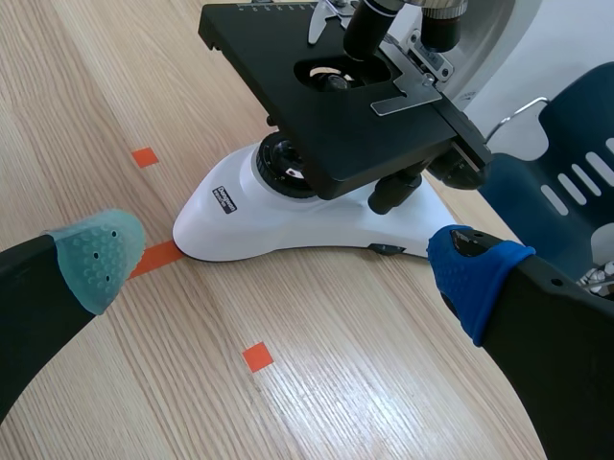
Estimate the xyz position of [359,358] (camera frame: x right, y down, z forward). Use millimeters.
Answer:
(42, 118, 337)

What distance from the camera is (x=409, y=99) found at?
245 millimetres

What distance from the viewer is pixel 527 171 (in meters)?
1.158

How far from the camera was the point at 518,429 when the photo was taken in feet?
1.181

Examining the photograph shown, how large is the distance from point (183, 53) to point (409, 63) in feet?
1.002

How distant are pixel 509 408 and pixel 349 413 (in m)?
0.179

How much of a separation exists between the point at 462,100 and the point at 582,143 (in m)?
0.945

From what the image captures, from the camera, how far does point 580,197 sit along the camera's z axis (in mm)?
1094

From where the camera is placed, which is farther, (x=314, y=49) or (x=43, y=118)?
(x=43, y=118)

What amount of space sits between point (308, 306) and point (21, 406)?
216 mm

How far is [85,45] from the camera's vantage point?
401 mm

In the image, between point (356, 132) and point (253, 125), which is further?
point (253, 125)

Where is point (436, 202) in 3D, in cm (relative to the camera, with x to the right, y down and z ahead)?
(13.1, -2.7, 40.1)

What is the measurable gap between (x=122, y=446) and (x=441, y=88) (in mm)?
342

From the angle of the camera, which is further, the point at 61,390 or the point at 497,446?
the point at 497,446

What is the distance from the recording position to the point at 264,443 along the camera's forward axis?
27.4cm

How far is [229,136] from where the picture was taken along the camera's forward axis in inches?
16.22

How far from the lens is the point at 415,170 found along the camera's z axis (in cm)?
27.6

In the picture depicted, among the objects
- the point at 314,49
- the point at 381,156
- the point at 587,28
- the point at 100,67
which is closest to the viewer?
the point at 381,156

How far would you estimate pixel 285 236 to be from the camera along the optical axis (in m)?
0.323

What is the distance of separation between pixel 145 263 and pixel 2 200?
11.9 centimetres

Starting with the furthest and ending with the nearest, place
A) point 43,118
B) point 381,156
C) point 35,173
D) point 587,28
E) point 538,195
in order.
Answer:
point 538,195
point 587,28
point 43,118
point 35,173
point 381,156

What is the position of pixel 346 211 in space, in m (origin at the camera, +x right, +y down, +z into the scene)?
(0.030, -0.015, 0.336)
